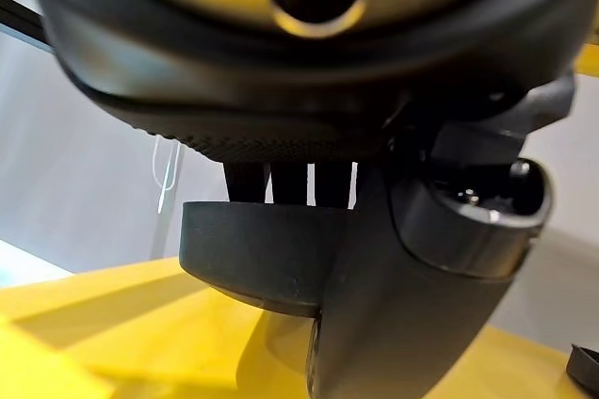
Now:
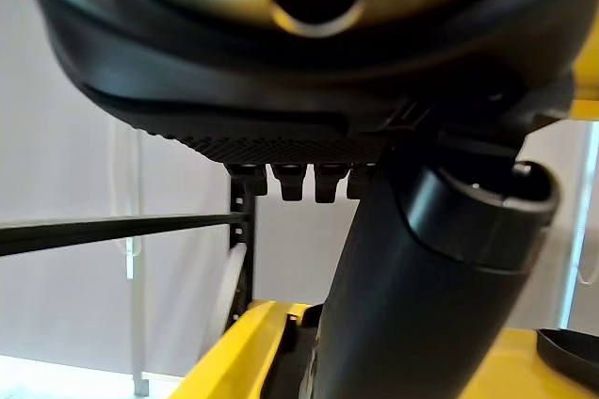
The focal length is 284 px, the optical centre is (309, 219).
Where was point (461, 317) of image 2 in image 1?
on the gripper
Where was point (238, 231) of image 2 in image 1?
hidden
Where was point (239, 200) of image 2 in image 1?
hidden
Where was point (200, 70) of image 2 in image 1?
on the gripper
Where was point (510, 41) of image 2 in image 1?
on the gripper
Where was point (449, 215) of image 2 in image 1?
on the gripper
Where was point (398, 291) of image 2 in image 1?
on the gripper
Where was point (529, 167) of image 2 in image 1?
on the gripper
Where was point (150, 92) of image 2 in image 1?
on the gripper
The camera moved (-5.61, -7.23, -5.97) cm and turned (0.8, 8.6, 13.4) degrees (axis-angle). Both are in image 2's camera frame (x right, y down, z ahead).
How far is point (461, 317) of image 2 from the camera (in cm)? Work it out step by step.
In image 1: it moves with the camera, so can't triangulate
Estimated depth ≈ 6.9 cm
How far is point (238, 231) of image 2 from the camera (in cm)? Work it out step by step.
In image 1: hidden, so can't triangulate
Estimated depth ≈ 56.6 cm
